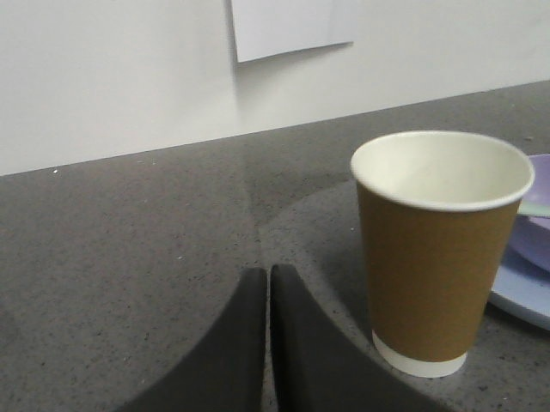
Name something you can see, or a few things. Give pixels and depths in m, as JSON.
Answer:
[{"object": "grey bench", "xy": [130, 258], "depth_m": 0.382}, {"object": "cup", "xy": [440, 249], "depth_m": 0.199}]

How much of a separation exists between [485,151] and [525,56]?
0.591 meters

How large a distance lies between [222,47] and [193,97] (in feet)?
0.258

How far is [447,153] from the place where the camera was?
0.841ft

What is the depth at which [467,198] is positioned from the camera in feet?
0.826

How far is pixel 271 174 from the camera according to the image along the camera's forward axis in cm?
51.1

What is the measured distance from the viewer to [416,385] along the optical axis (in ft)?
0.818

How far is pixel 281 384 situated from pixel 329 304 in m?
0.226

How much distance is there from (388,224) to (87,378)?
0.212 metres

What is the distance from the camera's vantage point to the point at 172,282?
0.348 m

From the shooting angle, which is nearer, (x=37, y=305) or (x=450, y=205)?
(x=450, y=205)

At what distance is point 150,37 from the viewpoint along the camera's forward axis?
1.793 ft

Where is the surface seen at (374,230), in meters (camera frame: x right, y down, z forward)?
(0.056, 0.022, 0.222)

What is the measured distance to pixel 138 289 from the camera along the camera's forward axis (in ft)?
1.126

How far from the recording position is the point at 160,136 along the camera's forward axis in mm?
610

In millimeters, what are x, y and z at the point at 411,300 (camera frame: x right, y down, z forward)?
(76, 60, 226)

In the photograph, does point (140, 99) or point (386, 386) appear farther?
point (140, 99)

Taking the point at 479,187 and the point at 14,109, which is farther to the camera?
the point at 14,109
